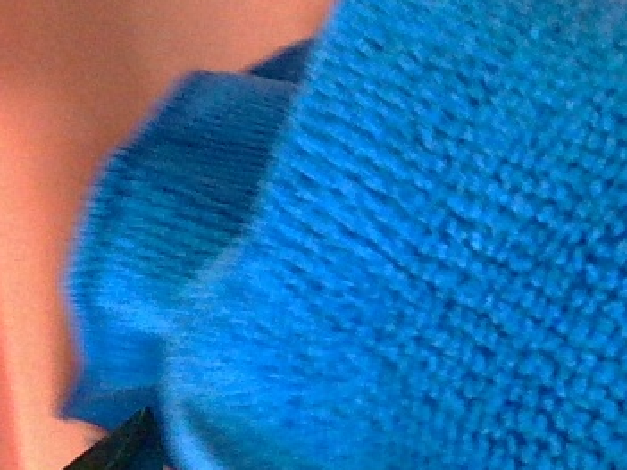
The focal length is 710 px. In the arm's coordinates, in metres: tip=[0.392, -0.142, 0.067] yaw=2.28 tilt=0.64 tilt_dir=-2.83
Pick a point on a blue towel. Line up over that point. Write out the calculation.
Blue towel: pixel (565, 349)
Going straight down, the gripper lands at: (441, 425)
Gap right in the image: about 0.000 m
Gap up in the image: about 0.013 m
Image right, in the arm's axes = (cos(yaw), sin(yaw)) = (cos(2.28), sin(2.28)) = (-0.651, 0.759)
Image up, in the arm's axes = (-sin(yaw), cos(yaw)) = (-0.759, -0.651)
Move = gap right * image right + gap up * image up = 0.000 * (-0.651, 0.759) + 0.013 * (-0.759, -0.651) = (-0.010, -0.008) m
Target = tip + move = (0.392, -0.142) + (-0.010, -0.008) = (0.382, -0.150) m
Length of the move = sqrt((-0.010)^2 + (-0.008)^2) = 0.013 m
Lined up before the move (within 0.02 m)? 0.013 < 0.02, so yes
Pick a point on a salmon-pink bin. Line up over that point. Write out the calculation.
Salmon-pink bin: pixel (83, 41)
Going straight down, the gripper lands at: (441, 425)
Gap right in the image: about -0.070 m
Gap up in the image: about 0.105 m
Image right, in the arm's axes = (cos(yaw), sin(yaw)) = (cos(2.28), sin(2.28)) = (-0.651, 0.759)
Image up, in the arm's axes = (-sin(yaw), cos(yaw)) = (-0.759, -0.651)
Move = gap right * image right + gap up * image up = -0.070 * (-0.651, 0.759) + 0.105 * (-0.759, -0.651) = (-0.034, -0.121) m
Target = tip + move = (0.392, -0.142) + (-0.034, -0.121) = (0.358, -0.263) m
Length of the move = sqrt((-0.034)^2 + (-0.121)^2) = 0.126 m
Lined up before the move (within 0.02 m)? 0.126 >= 0.02, so no
